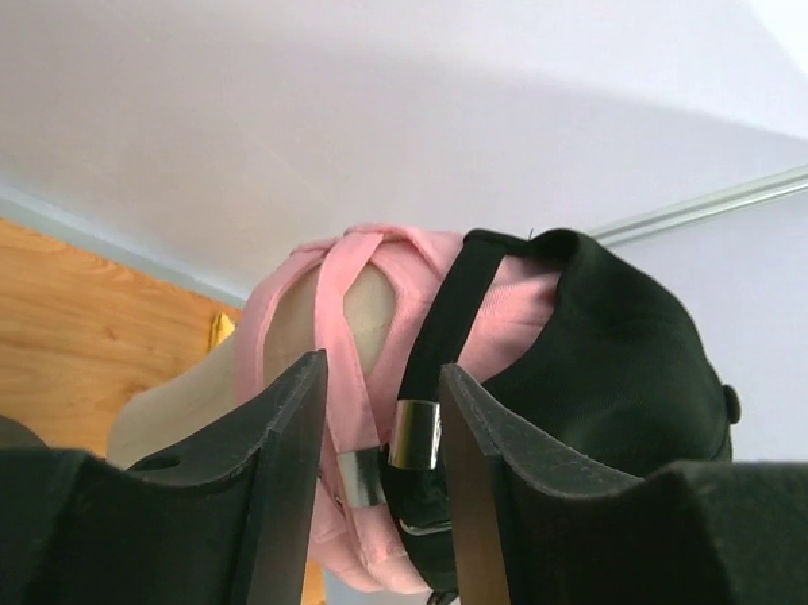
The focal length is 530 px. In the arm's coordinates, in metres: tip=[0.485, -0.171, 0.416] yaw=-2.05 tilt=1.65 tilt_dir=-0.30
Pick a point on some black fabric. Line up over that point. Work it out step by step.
Black fabric: pixel (616, 381)
Going straight down, the gripper lands: left of the picture
Error right in the picture ≈ 0.060 m
Error up in the picture ≈ 0.023 m
Picture right, in the arm's axes = (cos(yaw), sin(yaw)) = (cos(-2.05), sin(-2.05)) = (-0.461, -0.887)
Picture up, in the arm's axes = (-sin(yaw), cos(yaw)) = (0.887, -0.461)
Move = error right · picture right + error up · picture up = 0.060 · (-0.461, -0.887) + 0.023 · (0.887, -0.461) = (-0.007, -0.064) m
New position = tip + move = (0.485, -0.171) + (-0.007, -0.064) = (0.478, -0.235) m
Length of the move = √((-0.007)² + (-0.064)²) = 0.064 m
Already lined up (within 0.02 m)? 0.064 ≥ 0.02, so no
